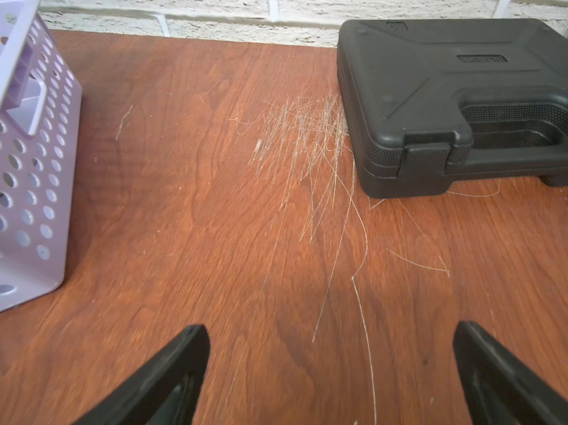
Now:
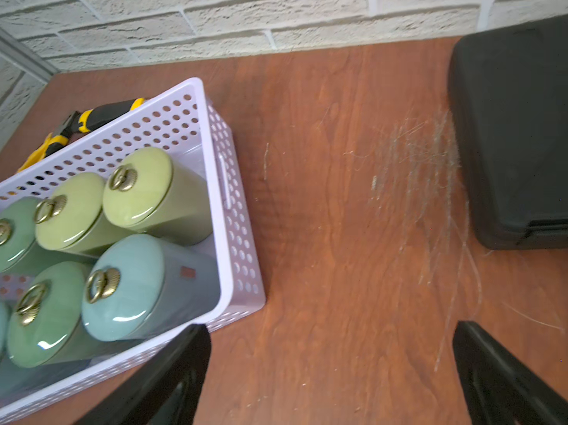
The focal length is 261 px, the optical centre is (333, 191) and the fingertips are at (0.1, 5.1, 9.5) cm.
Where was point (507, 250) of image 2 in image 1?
[392, 198]
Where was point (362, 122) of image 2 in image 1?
[253, 96]
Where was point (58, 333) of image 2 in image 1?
out of view
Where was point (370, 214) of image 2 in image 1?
[249, 174]
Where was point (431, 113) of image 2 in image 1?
[323, 95]
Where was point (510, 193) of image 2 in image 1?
[386, 114]
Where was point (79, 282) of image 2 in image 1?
out of view
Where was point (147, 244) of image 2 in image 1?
out of view
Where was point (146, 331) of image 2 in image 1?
out of view
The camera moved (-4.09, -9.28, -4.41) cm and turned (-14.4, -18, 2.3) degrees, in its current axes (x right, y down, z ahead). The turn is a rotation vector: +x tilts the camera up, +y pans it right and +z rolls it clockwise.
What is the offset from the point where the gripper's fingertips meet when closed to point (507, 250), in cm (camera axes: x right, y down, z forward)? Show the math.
In image 1: (392, 198)
Lens distortion: small
Corrected for the turn = (392, 198) rotated by (14.4, 18, -2.3) degrees = (491, 122)
Disparity in y = 122 - 250 = -128 px
Pixels from centre = 122 - 191 = -69 px
Depth = (focal length × move down - pixels from centre × move ahead) / disparity = (261 × (-9.28) - (-69) × (-4.41)) / (-128) = (-2422.08 - 304.29) / (-128) = -2726.37 / (-128) = 21.3 cm
Right of the camera ≈ 14.3 cm
Down from the camera ≈ 4.5 cm
Offset = (right, down, depth) - fingertips = (14.3, 4.5, 21.3) - (0.1, 5.1, 9.5) = (14.2, -0.6, 11.8) cm
Between the fingers? no
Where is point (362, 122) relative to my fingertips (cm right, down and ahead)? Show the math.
In image 1: (253, 96)
Lens distortion: small
Corrected for the turn = (253, 96) rotated by (14.4, 18, -2.3) degrees = (328, 22)
Disparity in y = 22 - 122 = -100 px
Pixels from centre = 22 - 191 = -169 px
Depth = (focal length × move down - pixels from centre × move ahead) / disparity = (261 × (-9.28) - (-169) × (-4.41)) / (-100) = (-2422.08 - 745.29) / (-100) = -3167.37 / (-100) = 31.7 cm
Right of the camera ≈ 3.5 cm
Down from the camera ≈ -7.8 cm
Offset = (right, down, depth) - fingertips = (3.5, -7.8, 31.7) - (0.1, 5.1, 9.5) = (3.4, -12.9, 22.2) cm
Between the fingers? no
